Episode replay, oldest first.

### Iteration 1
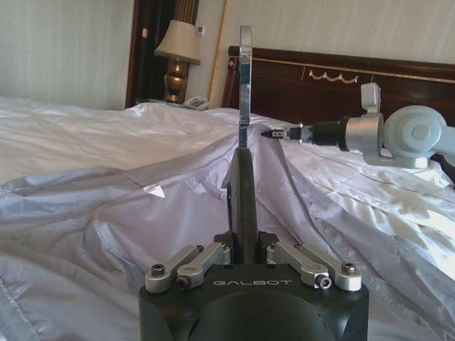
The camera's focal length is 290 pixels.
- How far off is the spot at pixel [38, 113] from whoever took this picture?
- 1.22 m
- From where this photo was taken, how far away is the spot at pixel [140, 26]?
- 3.56 m
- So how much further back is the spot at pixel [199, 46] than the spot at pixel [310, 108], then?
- 0.75 m

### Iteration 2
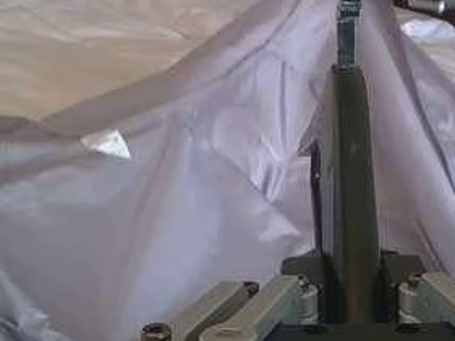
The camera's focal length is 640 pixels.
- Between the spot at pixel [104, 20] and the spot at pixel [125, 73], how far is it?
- 0.42 m
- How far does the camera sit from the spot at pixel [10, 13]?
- 1.27 m
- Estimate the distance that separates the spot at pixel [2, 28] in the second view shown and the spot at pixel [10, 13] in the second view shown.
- 0.11 m
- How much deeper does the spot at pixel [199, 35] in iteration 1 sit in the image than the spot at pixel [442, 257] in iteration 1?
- 2.24 m
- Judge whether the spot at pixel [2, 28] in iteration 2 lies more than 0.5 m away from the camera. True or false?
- true
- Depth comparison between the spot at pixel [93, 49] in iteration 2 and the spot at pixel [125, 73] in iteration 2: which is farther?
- the spot at pixel [93, 49] in iteration 2
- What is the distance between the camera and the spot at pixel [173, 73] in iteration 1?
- 2.74 m
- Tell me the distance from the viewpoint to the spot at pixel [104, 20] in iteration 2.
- 1.38 m
